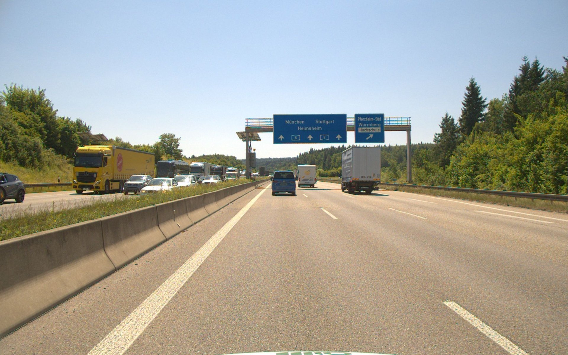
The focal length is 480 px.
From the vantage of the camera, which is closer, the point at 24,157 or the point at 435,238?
the point at 435,238

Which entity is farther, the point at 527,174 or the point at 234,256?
the point at 527,174

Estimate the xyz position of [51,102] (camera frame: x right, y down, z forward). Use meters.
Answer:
(-31.19, -9.05, 62.80)

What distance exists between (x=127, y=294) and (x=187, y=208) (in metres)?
8.60

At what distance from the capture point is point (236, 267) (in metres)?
7.80

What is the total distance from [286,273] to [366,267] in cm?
141

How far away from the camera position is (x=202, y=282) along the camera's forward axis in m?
6.83

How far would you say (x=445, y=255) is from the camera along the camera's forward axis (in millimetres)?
9129

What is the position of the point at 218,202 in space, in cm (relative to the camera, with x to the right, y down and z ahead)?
(-320, 119, 2170)

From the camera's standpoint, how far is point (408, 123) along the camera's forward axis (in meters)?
60.6

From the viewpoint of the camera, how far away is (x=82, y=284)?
6196 mm

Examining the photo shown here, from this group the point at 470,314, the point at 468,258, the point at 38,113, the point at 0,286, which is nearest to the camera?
the point at 0,286

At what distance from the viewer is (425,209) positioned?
2152 centimetres

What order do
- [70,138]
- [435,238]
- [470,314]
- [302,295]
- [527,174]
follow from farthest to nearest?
1. [70,138]
2. [527,174]
3. [435,238]
4. [302,295]
5. [470,314]

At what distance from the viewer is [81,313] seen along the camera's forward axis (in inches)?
204

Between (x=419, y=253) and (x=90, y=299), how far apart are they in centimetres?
605

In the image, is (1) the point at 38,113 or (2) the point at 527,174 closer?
(2) the point at 527,174

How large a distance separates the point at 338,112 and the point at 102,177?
30899 mm

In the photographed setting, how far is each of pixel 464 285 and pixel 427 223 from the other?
882cm

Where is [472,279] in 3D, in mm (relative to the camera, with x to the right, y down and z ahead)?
(2723, 1472, 7068)

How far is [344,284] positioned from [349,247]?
3313 mm

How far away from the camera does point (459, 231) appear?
517 inches

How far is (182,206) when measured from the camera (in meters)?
13.9
